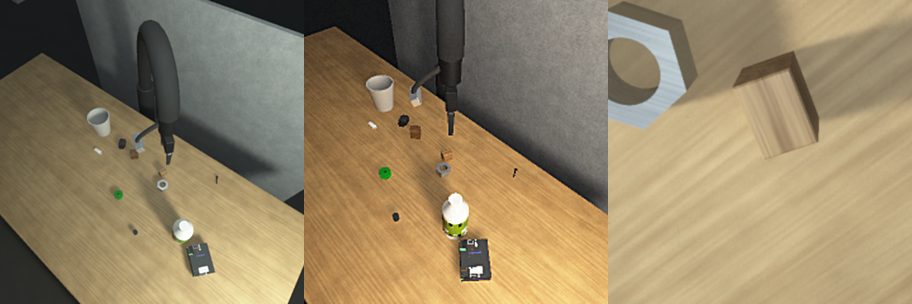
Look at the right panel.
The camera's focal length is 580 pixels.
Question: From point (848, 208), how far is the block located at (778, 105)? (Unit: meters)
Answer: 0.067

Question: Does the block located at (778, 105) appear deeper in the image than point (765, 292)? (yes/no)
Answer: no

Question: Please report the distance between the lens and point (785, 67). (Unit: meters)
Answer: 0.202

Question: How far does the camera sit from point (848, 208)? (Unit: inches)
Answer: 9.7

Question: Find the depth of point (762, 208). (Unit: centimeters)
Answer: 25.1

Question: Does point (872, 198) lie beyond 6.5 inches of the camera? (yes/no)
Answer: yes

